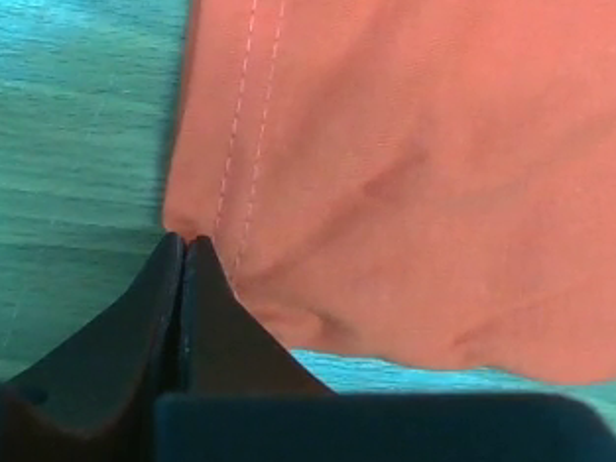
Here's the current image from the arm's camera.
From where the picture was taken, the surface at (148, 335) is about 95 mm away.
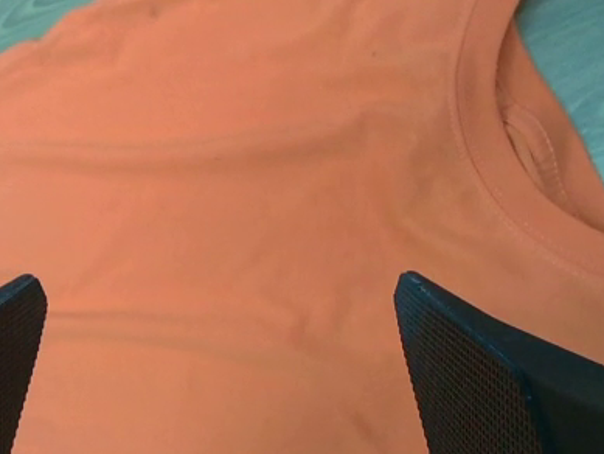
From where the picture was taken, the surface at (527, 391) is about 85 mm away.
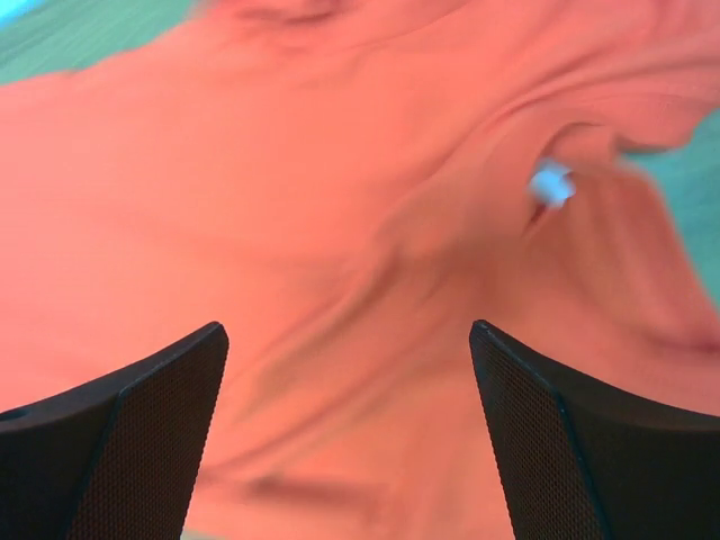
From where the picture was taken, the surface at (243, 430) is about 279 mm away.
